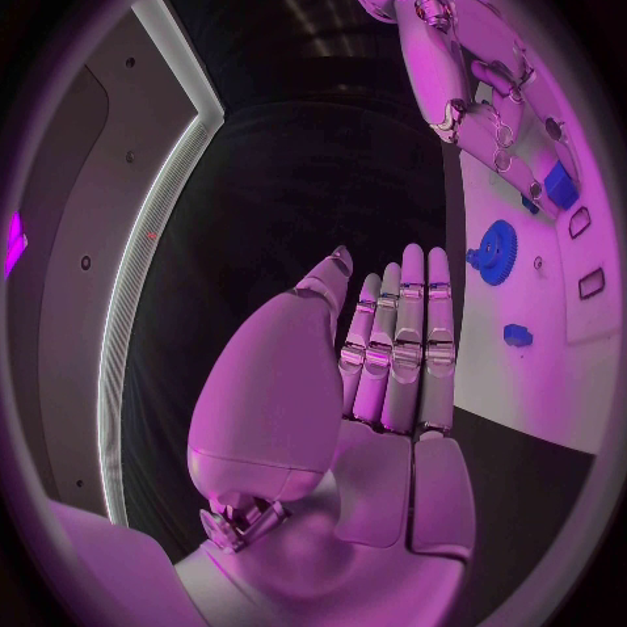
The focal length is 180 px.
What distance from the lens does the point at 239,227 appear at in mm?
728

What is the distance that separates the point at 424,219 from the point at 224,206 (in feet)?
2.996

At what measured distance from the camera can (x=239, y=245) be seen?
70.9cm

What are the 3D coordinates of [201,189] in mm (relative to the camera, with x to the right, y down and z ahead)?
(-680, -601, 854)

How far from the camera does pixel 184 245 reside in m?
0.786

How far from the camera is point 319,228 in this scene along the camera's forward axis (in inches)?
25.90

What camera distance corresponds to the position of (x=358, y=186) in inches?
25.99

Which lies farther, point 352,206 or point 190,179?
point 190,179

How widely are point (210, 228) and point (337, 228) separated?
62.3 centimetres

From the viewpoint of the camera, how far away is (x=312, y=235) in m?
0.657

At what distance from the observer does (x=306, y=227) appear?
2.193ft

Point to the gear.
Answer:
[492,249]

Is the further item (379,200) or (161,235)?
(161,235)

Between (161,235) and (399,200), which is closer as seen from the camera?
(399,200)

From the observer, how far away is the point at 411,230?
586 mm

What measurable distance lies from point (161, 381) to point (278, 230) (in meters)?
0.808

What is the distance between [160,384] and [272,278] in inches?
28.19

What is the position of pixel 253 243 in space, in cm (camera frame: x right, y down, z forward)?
(-24.9, -23.4, 69.8)
